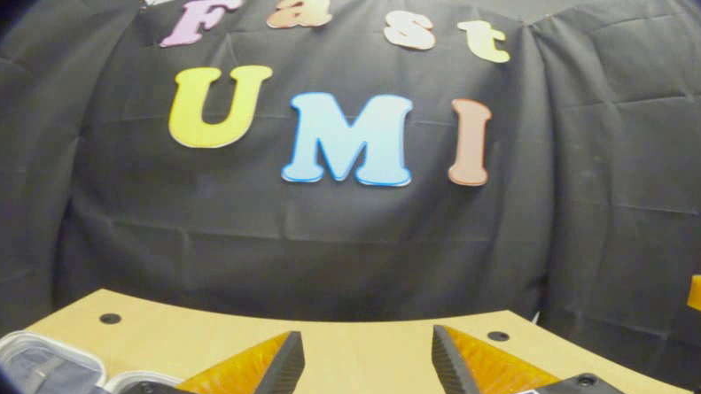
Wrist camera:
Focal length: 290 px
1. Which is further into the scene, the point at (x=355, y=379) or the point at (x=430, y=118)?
the point at (x=430, y=118)
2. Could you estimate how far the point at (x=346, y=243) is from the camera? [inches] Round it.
35 in
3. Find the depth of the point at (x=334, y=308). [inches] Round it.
35 in
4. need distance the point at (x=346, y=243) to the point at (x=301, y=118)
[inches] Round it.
19 in
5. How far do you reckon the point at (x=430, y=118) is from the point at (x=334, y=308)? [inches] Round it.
32 in
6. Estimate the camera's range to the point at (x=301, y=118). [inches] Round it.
35 in
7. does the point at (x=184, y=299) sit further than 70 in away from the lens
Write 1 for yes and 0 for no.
0
